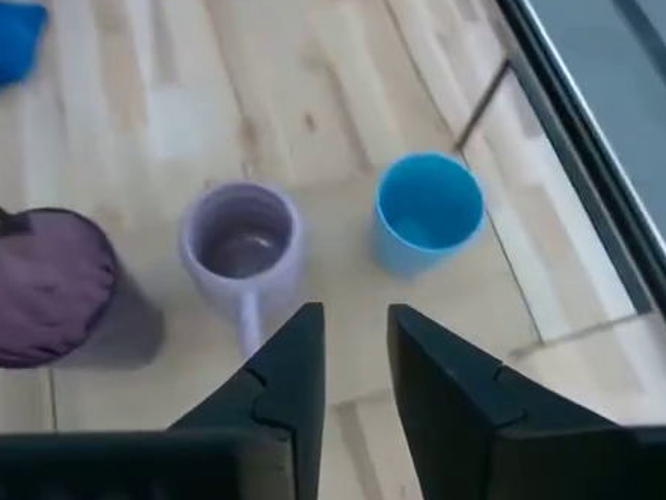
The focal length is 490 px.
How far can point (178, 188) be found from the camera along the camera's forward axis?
1.614 ft

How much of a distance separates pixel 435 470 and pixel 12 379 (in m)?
0.457

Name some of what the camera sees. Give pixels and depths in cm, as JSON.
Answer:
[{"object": "lilac mug", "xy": [239, 242], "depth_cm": 39.6}]

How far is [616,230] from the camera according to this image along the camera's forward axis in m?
0.514

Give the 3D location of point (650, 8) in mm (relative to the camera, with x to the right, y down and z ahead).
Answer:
(1131, -863, 1768)

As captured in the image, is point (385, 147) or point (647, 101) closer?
point (385, 147)

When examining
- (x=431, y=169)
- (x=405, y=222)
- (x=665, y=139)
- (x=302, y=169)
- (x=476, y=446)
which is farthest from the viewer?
(x=665, y=139)

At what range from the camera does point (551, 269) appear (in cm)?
49.7

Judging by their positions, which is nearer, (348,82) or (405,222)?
(405,222)

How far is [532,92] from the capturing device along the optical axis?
565mm

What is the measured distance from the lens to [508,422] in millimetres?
62

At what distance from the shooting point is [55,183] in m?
0.482

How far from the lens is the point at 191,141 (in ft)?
1.673

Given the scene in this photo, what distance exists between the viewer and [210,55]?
0.547m

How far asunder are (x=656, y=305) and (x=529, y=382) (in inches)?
20.12

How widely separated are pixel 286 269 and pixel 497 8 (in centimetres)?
47.6

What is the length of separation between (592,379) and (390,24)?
44.0cm

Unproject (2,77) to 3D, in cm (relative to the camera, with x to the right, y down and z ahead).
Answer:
(-35.3, -18.4, 51.0)
